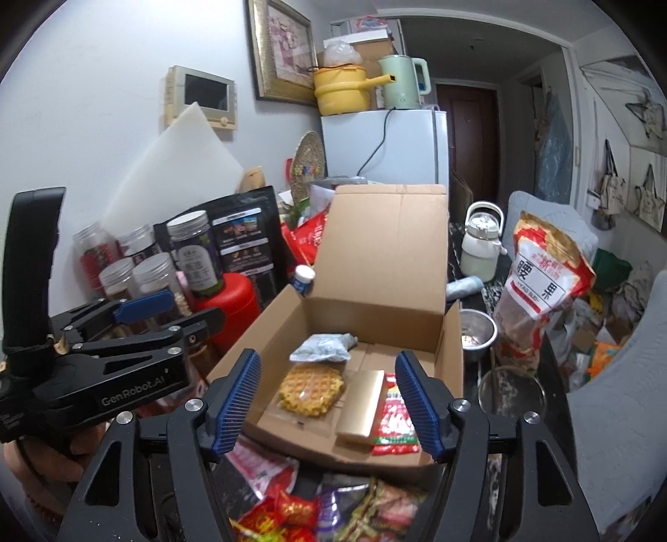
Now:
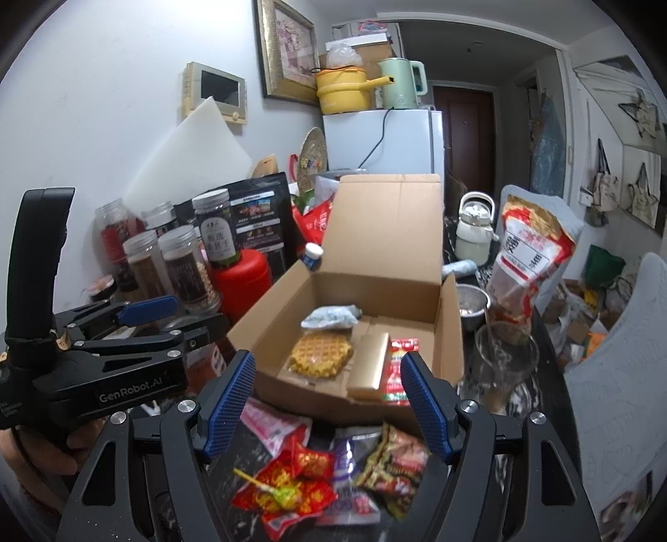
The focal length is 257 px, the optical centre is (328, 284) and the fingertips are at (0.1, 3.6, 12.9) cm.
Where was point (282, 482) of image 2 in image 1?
[266, 528]
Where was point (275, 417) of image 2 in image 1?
[262, 457]
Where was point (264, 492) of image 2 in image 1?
[248, 537]
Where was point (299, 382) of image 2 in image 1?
[287, 421]
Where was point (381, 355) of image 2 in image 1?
[374, 396]
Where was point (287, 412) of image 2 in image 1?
[274, 452]
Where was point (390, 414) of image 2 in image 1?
[379, 468]
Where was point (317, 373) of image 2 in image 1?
[305, 412]
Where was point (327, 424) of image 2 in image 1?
[316, 466]
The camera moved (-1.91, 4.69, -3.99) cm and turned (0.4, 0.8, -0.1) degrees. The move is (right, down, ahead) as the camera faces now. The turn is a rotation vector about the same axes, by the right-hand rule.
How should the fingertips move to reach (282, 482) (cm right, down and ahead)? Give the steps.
In image 1: (266, 528)
Lens distortion: too large to triangulate
Depth by eye ~ 20.6 cm
Right of the camera ~ -4.8 cm
Down from the camera ~ 20.6 cm
Offset = (right, down, depth) - fingertips = (-4.8, 20.6, 20.6) - (0.1, 3.6, 12.9) = (-4.9, 17.0, 7.7) cm
Between the fingers? no
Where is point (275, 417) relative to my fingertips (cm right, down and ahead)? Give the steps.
In image 1: (262, 457)
Lens distortion: too large to triangulate
Depth by eye ~ 30.8 cm
Right of the camera ~ -7.0 cm
Down from the camera ~ 17.8 cm
Offset = (right, down, depth) - fingertips = (-7.0, 17.8, 30.8) - (0.1, 3.6, 12.9) = (-7.1, 14.2, 17.9) cm
Between the fingers? no
